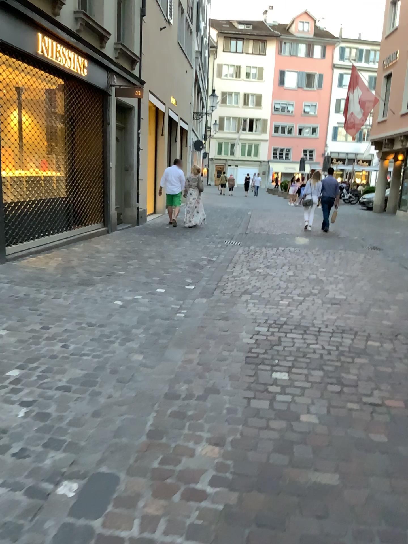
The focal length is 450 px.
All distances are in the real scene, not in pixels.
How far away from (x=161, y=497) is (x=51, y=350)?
170 cm

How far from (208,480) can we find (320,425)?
769mm

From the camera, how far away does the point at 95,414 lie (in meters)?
2.43

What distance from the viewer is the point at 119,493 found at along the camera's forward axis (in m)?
1.84

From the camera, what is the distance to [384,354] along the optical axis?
133 inches

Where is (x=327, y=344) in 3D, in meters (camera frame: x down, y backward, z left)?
(0.62, -3.57, -0.98)

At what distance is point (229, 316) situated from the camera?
4.23m

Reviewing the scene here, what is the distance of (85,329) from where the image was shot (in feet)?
12.0

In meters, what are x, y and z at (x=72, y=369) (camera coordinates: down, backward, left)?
(0.68, -2.94, 0.85)

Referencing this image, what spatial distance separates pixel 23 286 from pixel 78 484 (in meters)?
3.07

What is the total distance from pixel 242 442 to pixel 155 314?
83.9 inches

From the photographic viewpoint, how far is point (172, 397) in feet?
8.75

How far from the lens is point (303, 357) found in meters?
3.31

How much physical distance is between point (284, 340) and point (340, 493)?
1812mm

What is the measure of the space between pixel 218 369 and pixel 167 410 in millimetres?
636

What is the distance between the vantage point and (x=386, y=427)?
2.40m

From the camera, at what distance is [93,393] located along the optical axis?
266cm

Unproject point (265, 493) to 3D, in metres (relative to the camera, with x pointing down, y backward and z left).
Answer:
(0.93, -1.86, -0.26)
